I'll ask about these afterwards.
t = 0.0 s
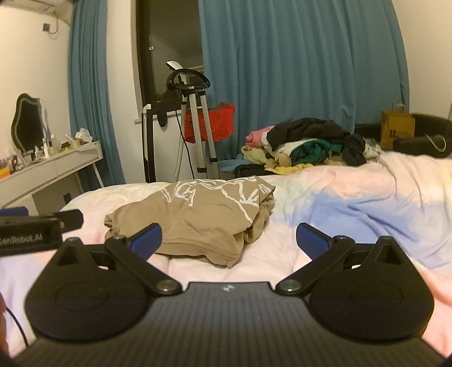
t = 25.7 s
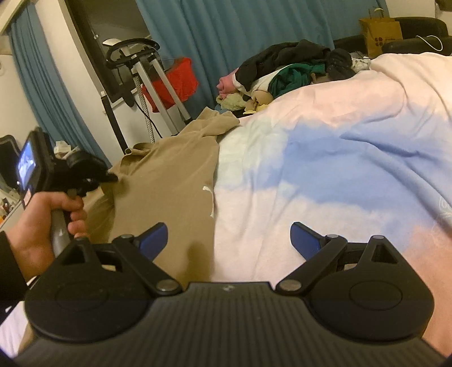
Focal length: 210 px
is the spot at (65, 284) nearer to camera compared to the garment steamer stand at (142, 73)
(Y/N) Y.
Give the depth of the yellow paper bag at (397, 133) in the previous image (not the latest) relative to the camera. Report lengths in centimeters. Roughly 113.7 cm.
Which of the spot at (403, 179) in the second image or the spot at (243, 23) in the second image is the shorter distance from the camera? The spot at (403, 179) in the second image sits closer.
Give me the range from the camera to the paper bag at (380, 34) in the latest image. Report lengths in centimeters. About 81.4 cm from the camera.
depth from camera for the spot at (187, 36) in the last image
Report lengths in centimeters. I'd say 109.8 cm.
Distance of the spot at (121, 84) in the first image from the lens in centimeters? 157.0 cm from the camera.
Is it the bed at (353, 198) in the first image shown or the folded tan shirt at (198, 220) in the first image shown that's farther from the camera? That would be the bed.
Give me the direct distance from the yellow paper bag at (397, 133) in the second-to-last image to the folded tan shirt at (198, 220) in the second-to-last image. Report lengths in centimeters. 155.4 cm
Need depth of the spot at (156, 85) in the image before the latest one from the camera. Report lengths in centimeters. 170.2 cm or so.
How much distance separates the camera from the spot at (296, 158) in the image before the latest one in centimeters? Roughly 109.6 cm.
